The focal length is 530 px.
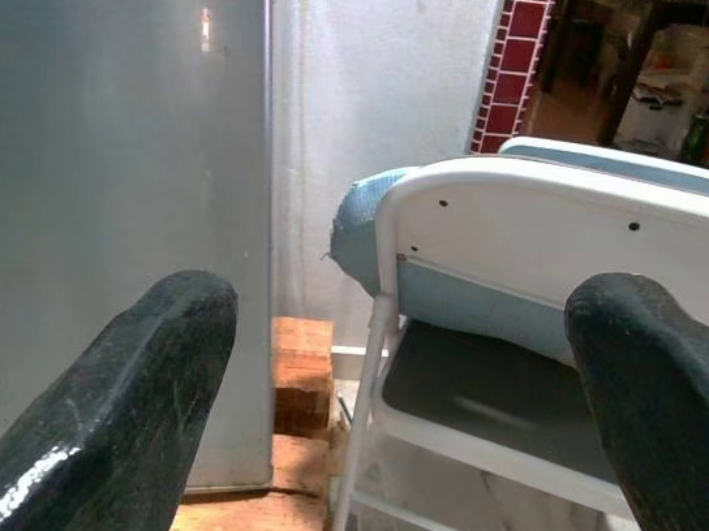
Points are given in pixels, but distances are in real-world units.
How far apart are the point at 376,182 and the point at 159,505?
51.8 cm

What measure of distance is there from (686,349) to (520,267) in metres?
0.431

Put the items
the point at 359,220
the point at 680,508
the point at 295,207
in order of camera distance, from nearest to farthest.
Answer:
the point at 680,508 < the point at 359,220 < the point at 295,207

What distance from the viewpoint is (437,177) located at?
1.421 feet

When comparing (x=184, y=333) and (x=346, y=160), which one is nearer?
(x=184, y=333)

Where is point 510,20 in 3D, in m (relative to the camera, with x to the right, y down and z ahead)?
(0.233, -0.367, 0.777)

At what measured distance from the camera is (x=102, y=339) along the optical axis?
71 mm

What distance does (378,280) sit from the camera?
0.637 meters

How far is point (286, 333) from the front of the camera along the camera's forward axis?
0.977 metres

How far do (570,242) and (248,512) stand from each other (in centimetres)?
55.7

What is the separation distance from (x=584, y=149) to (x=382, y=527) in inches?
27.33

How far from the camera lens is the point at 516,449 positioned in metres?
0.585

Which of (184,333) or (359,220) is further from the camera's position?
(359,220)

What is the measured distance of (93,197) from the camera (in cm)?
46.2

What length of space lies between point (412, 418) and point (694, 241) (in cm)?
35.8

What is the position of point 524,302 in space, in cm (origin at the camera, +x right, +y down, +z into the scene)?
(18.5, 4.1, 56.6)

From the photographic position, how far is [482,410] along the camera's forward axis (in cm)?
62.4

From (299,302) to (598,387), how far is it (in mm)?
974

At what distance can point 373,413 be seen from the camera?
2.150ft

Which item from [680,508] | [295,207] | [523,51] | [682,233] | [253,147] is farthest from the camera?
[295,207]

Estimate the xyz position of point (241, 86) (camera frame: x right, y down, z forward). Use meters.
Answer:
(-0.092, -0.146, 0.427)

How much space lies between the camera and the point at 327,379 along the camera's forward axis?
36.06 inches

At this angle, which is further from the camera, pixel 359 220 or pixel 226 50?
pixel 359 220
